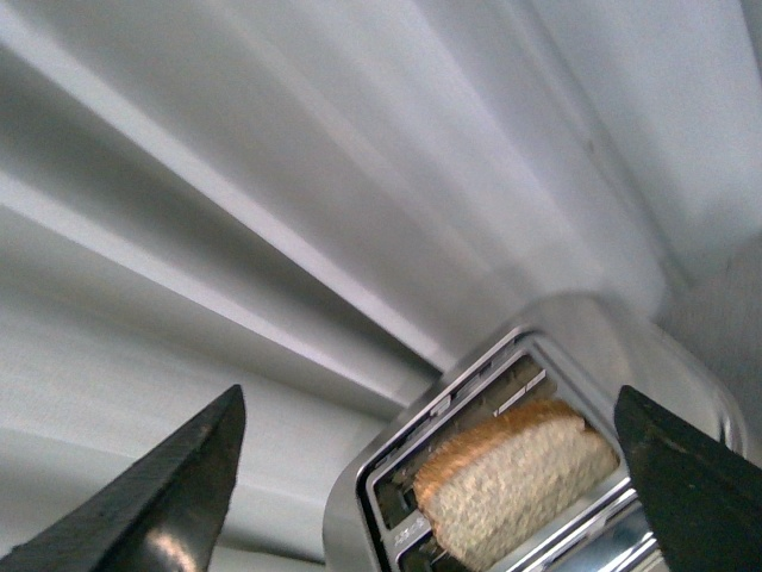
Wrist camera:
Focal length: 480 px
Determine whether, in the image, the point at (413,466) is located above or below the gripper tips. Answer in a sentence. In the image, the point at (413,466) is below the gripper tips.
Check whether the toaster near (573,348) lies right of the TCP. yes
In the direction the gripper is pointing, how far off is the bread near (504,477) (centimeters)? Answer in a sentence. The bread near (504,477) lies ahead of the gripper tips, along the gripper axis, by 9.1 centimeters.
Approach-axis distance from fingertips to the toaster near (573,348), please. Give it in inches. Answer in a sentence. The gripper's remaining advance to be level with the toaster near (573,348) is 5.8 inches.
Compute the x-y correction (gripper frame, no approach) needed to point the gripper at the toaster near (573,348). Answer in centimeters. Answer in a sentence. The alignment correction needed for the toaster near (573,348) in gripper coordinates is 10.3 centimeters right and 9.7 centimeters down.
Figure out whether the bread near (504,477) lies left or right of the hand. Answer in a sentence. Compared with the jaws, the bread near (504,477) is off to the right.
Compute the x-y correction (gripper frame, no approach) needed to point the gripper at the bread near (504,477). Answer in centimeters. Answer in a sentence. The sideways and vertical offset from the gripper's axis to the bread near (504,477) is 5.6 centimeters right and 14.0 centimeters down.
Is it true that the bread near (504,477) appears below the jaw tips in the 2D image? Yes.
